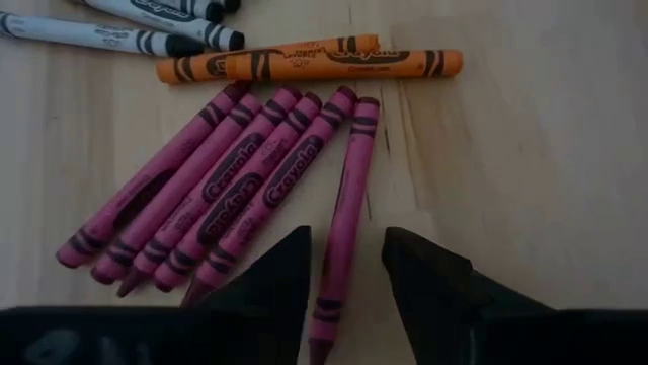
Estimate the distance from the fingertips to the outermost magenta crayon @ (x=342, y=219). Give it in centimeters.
1.0 cm.

